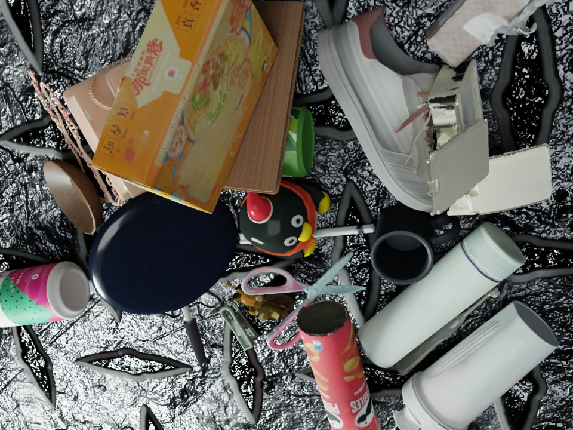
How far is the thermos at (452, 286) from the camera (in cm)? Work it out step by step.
Opposite edges: (365, 353), (510, 237)
Real span across the view ~ 23.3 cm
Span in the image = sqrt((510 - 365)**2 + (353 - 237)**2) = 186 px
Focal length ~ 550 px
Depth = focal length * real span / span in the image = 550 * 23.3 / 186 = 68.9 cm
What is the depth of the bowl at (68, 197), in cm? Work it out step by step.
Opposite edges: (50, 160), (92, 234)
Real span across the view ~ 12.0 cm
Span in the image = sqrt((92 - 50)**2 + (234 - 160)**2) = 85 px
Depth = focal length * real span / span in the image = 550 * 12.0 / 85 = 77.6 cm
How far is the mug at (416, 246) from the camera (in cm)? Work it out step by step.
Opposite edges: (378, 219), (456, 237)
Real span across the view ~ 9.6 cm
Span in the image = sqrt((456 - 378)**2 + (237 - 219)**2) = 80 px
Depth = focal length * real span / span in the image = 550 * 9.6 / 80 = 66.0 cm
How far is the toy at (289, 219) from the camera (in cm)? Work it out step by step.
Opposite edges: (239, 208), (329, 208)
Real span across the view ~ 10.9 cm
Span in the image = 329 - 239 = 90 px
Depth = focal length * real span / span in the image = 550 * 10.9 / 90 = 66.6 cm
